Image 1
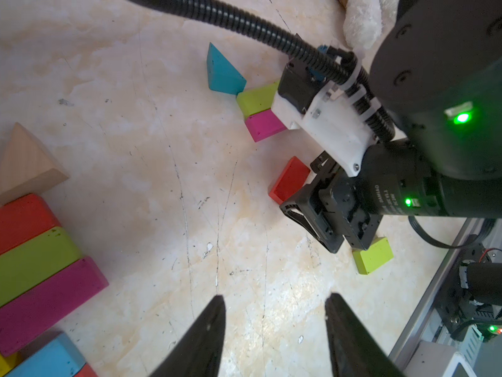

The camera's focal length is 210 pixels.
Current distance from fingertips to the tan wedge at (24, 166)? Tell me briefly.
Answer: Looks like 203mm.
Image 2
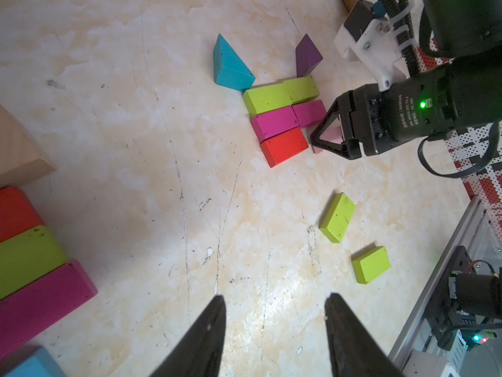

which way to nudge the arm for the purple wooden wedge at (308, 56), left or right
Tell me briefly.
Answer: Looks like right.
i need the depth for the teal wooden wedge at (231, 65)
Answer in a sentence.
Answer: I'd say 231mm.
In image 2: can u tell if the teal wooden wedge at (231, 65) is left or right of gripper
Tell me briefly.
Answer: Left, as far as I can tell.
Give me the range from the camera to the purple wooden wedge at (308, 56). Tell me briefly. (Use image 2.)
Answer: 304mm or so.
